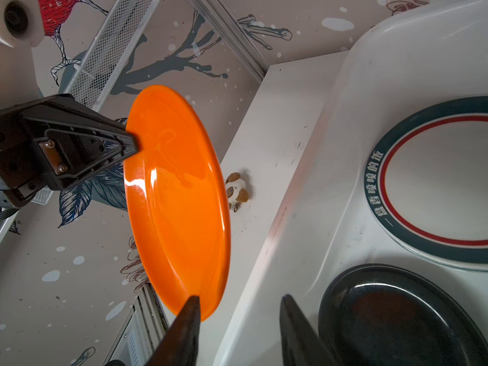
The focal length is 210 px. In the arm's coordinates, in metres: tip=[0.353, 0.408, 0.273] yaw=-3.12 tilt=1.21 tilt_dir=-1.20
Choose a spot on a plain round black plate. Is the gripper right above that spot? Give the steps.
Plain round black plate: pixel (393, 326)
Spot straight below the gripper: (380, 325)
Offset right in the picture: about 0.013 m
Offset up in the picture: about -0.001 m
Picture right, in the arm's axes = (cos(yaw), sin(yaw)) = (cos(-3.12), sin(-3.12)) = (-1.000, -0.022)
Picture up, in the arm's axes = (-sin(yaw), cos(yaw)) = (0.022, -1.000)
Move = offset right * picture right + offset up * picture up = 0.013 * (-1.000, -0.022) + (-0.001) * (0.022, -1.000) = (-0.013, 0.001) m
Target = tip + move = (0.353, 0.408) + (-0.013, 0.001) = (0.340, 0.409) m
Length of the move = sqrt((-0.013)^2 + 0.001^2) = 0.013 m
Lined up (within 0.02 m)? 0.013 < 0.02, so yes
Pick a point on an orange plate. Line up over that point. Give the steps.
Orange plate: pixel (176, 200)
Spot straight below the gripper: (380, 325)
Offset right in the picture: about -0.057 m
Offset up in the picture: about 0.071 m
Picture right, in the arm's axes = (cos(yaw), sin(yaw)) = (cos(-3.12), sin(-3.12)) = (-1.000, -0.022)
Picture up, in the arm's axes = (-sin(yaw), cos(yaw)) = (0.022, -1.000)
Move = offset right * picture right + offset up * picture up = -0.057 * (-1.000, -0.022) + 0.071 * (0.022, -1.000) = (0.059, -0.070) m
Target = tip + move = (0.353, 0.408) + (0.059, -0.070) = (0.412, 0.338) m
Length of the move = sqrt(0.059^2 + (-0.070)^2) = 0.092 m
Lined up already (within 0.02 m)? 0.092 >= 0.02, so no
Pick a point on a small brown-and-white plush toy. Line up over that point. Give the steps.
Small brown-and-white plush toy: pixel (237, 193)
Spot straight below the gripper: (380, 325)
Offset right in the picture: about -0.199 m
Offset up in the picture: about 0.242 m
Picture right, in the arm's axes = (cos(yaw), sin(yaw)) = (cos(-3.12), sin(-3.12)) = (-1.000, -0.022)
Picture up, in the arm's axes = (-sin(yaw), cos(yaw)) = (0.022, -1.000)
Move = offset right * picture right + offset up * picture up = -0.199 * (-1.000, -0.022) + 0.242 * (0.022, -1.000) = (0.204, -0.238) m
Target = tip + move = (0.353, 0.408) + (0.204, -0.238) = (0.557, 0.170) m
Length of the move = sqrt(0.204^2 + (-0.238)^2) = 0.313 m
Lined up already (within 0.02 m)? 0.313 >= 0.02, so no
